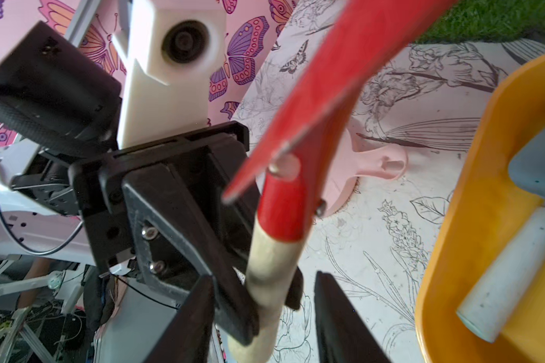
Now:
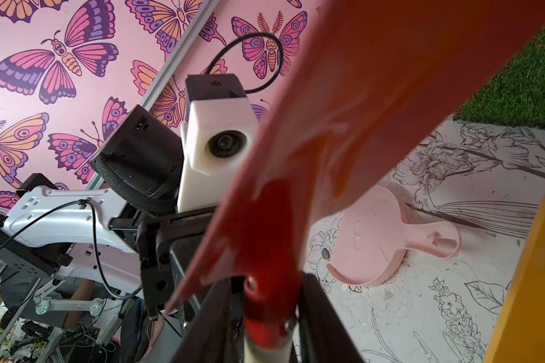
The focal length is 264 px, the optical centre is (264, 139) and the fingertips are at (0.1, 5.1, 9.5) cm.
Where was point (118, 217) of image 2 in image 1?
[23, 174]
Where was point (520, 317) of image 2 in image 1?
[460, 221]
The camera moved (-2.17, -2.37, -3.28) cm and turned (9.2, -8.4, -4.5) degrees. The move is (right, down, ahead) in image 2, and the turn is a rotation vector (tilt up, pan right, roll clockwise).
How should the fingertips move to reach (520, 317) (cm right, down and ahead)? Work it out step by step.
Same point in image 1: (460, 221)
Lens distortion: small
With the camera's turn undone = (460, 221) rotated by (-9.2, 8.4, 4.5) degrees = (537, 307)
Parallax in x = 537 - 520 = 17 px
Pixels from centre = 537 - 264 = 273 px
Depth = (focal length * move right - pixels from centre * move ahead) / parallax = (264 * (-2.17) - 273 * (-3.28)) / 17 = (-572.88 - (-895.44)) / 17 = 322.56 / 17 = 19.0 cm
Right of the camera ~ 18.4 cm
Down from the camera ~ 12.0 cm
From the fingertips = (right, down, depth) - fingertips = (18.4, 12.0, 19.0) - (0.1, 5.1, 9.5) = (18.3, 6.9, 9.5) cm
Between the fingers? no
